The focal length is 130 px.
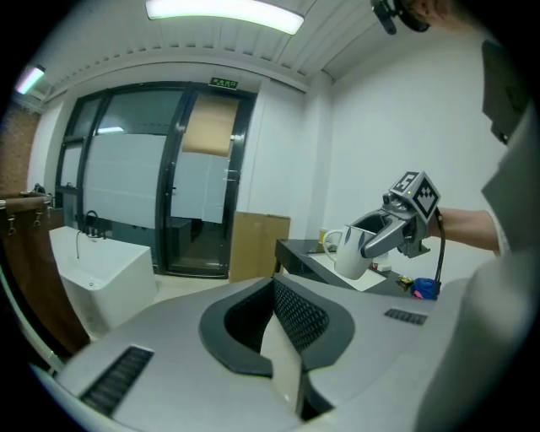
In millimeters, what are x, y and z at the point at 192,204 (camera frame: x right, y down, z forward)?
(-945, -119, 1381)

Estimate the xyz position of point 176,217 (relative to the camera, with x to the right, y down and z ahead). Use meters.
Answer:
(-1.155, 0.033, 1.340)

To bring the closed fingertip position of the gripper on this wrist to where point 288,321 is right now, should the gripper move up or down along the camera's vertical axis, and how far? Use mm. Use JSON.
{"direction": "down", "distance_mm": 26}

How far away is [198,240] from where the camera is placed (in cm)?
146.8

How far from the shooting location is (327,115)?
3.581ft

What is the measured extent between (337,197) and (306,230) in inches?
16.39

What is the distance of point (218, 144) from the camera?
1372mm

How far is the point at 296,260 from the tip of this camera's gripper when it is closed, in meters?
0.64

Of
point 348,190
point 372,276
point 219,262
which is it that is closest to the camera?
point 372,276

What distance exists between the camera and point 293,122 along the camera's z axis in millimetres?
1312

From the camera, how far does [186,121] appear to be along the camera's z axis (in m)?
1.18

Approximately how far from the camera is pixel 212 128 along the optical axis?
1313 millimetres

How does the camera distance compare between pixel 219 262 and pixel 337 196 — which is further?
pixel 219 262

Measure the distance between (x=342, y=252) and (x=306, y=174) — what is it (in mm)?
1133

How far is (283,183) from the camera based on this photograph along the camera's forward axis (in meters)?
1.38

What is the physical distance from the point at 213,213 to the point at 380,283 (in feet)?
5.35

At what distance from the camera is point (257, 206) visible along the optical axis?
132.4 cm

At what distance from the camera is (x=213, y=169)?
139.8cm

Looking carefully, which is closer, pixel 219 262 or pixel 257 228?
pixel 257 228

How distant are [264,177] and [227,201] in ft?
1.81

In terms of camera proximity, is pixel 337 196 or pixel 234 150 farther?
pixel 234 150

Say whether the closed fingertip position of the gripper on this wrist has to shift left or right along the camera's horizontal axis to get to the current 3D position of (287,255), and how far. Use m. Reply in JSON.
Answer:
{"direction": "right", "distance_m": 0.094}

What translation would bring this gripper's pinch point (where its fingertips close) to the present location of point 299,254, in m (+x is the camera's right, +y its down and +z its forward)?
(0.158, 0.189, 0.635)

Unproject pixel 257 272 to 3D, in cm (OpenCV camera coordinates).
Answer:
(-15.9, 66.3, 136.3)

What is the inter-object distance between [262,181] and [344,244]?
119.3 centimetres

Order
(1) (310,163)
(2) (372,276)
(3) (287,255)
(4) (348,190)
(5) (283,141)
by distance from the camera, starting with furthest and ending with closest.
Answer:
1. (5) (283,141)
2. (1) (310,163)
3. (4) (348,190)
4. (3) (287,255)
5. (2) (372,276)

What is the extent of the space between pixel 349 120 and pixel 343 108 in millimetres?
204
